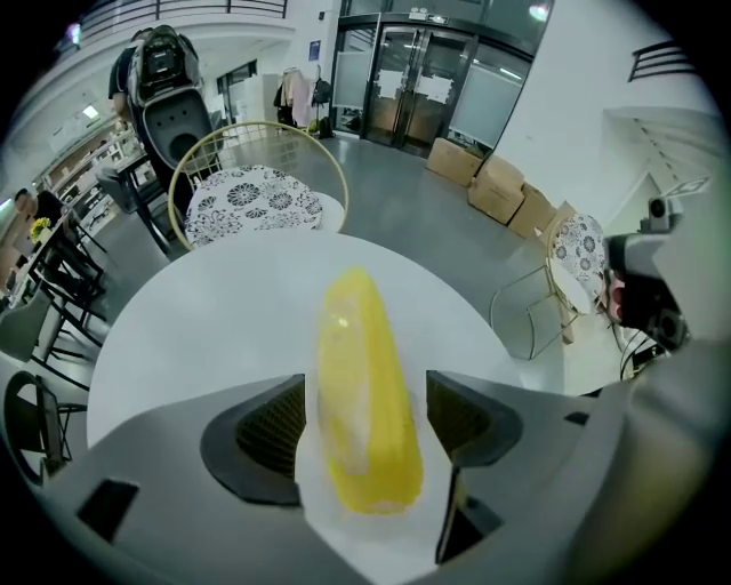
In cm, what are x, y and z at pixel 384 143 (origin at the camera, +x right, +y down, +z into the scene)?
(33.7, -310.0, 291.4)

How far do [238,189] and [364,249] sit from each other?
1.789ft

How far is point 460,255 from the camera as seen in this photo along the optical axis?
60.36 inches

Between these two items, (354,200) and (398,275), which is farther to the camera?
(354,200)

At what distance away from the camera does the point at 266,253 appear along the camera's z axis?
19.0cm

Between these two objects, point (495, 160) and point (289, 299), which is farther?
point (495, 160)

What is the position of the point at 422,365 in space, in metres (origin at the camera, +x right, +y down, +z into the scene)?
(0.050, 0.067, 0.148)

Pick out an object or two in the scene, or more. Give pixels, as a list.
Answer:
- cob (363, 400)

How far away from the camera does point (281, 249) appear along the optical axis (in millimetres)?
194

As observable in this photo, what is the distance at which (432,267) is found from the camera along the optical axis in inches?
54.77

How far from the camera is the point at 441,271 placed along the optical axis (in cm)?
139.2

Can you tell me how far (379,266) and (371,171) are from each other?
2.531 meters

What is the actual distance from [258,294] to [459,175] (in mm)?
3283

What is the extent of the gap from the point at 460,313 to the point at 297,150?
30.31 inches

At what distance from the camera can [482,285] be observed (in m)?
1.397

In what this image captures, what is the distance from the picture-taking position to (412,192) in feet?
6.469

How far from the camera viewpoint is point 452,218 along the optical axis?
1.818 m
